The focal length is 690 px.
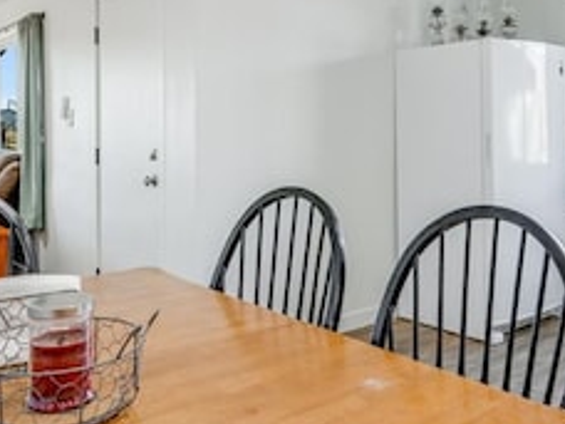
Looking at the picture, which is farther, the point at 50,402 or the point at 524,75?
the point at 524,75

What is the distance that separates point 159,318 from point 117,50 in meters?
2.76

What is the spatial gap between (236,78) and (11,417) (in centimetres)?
252

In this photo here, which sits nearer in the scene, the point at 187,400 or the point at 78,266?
the point at 187,400

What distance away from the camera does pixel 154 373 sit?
1271 millimetres

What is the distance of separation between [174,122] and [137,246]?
2.78 feet

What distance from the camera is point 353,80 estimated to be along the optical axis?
12.9 feet

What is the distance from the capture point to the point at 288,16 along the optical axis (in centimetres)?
359

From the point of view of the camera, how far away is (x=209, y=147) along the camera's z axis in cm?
333

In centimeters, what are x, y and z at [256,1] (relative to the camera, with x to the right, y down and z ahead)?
(-13, -109, 344)

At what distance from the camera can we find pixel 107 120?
13.8ft

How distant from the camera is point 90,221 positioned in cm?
448

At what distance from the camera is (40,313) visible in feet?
3.65

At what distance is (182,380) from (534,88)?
319 centimetres

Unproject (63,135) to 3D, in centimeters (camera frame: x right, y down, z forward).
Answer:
(-152, -56, 484)

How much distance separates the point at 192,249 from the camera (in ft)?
10.9

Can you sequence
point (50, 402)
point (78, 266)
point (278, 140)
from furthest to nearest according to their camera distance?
point (78, 266) → point (278, 140) → point (50, 402)

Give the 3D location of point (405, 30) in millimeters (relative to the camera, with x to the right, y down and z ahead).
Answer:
(770, -1143, 4173)

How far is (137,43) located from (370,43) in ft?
4.43

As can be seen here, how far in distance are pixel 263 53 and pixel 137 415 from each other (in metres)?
2.65

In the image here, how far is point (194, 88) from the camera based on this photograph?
3.25 m

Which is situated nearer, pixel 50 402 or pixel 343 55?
pixel 50 402

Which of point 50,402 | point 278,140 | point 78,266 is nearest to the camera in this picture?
point 50,402
